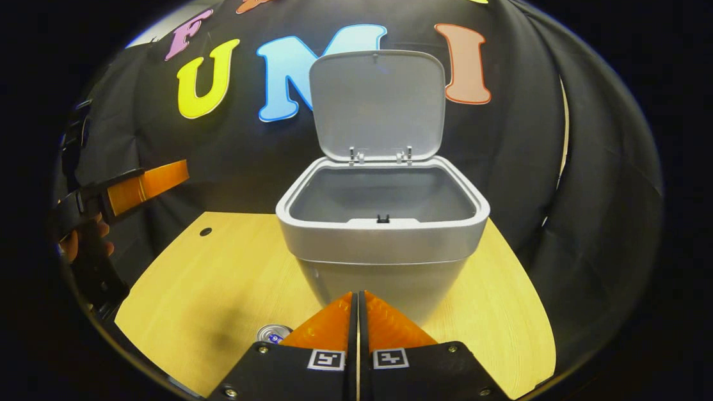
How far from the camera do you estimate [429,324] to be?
0.292 metres

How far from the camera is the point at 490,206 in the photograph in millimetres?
585

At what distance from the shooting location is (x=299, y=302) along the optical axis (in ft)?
1.223

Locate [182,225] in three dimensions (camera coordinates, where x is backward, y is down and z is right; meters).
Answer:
(-0.681, 0.121, -0.809)

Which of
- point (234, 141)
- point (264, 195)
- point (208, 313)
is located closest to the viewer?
point (208, 313)

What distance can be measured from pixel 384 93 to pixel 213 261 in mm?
636

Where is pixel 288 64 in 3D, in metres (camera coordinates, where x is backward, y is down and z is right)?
(-0.401, -0.411, -0.178)

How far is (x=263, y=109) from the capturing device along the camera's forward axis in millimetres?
473

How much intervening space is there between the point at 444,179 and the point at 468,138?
12.77 inches

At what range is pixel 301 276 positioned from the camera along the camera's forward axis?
442 mm

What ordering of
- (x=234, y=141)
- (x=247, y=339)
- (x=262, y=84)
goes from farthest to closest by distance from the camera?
(x=234, y=141)
(x=262, y=84)
(x=247, y=339)

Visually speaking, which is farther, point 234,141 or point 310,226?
point 234,141

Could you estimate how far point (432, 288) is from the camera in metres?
0.199

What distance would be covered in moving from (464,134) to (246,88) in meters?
0.639

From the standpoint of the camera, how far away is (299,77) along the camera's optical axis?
0.421 metres

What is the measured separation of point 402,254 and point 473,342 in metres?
0.292

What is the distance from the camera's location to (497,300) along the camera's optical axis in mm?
300

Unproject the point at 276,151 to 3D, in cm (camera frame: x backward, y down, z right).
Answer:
(-54.5, -16.3, -22.9)

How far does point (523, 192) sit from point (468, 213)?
22.22 inches

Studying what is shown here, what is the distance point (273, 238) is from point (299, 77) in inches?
20.61

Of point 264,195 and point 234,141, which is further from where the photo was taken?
point 264,195

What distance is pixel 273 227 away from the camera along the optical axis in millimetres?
620
